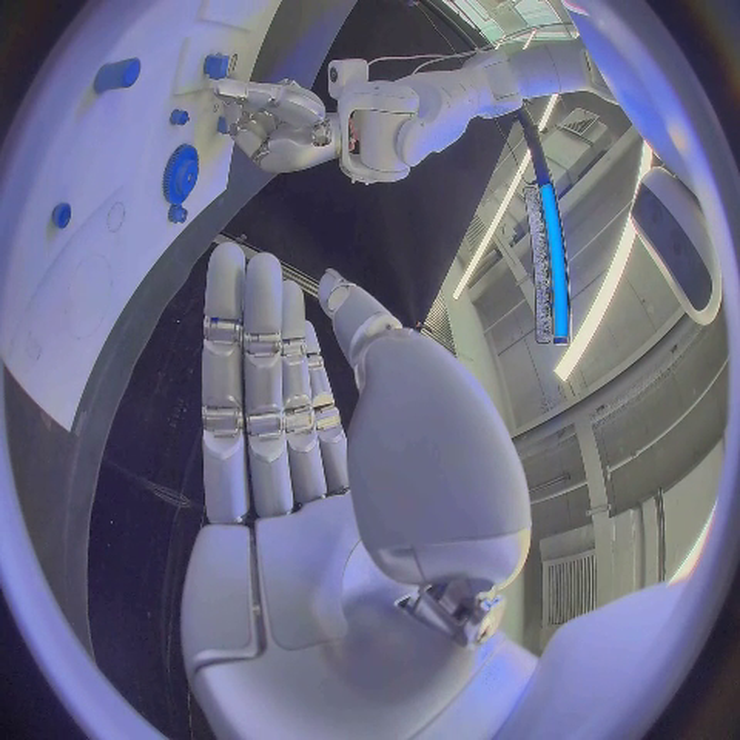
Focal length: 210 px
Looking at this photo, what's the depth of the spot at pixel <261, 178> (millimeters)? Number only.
454
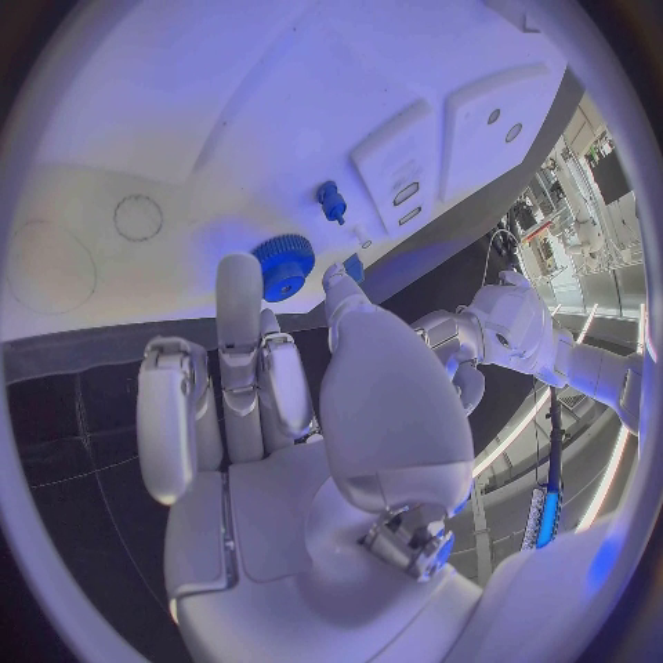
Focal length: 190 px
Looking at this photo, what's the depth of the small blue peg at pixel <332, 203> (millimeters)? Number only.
99
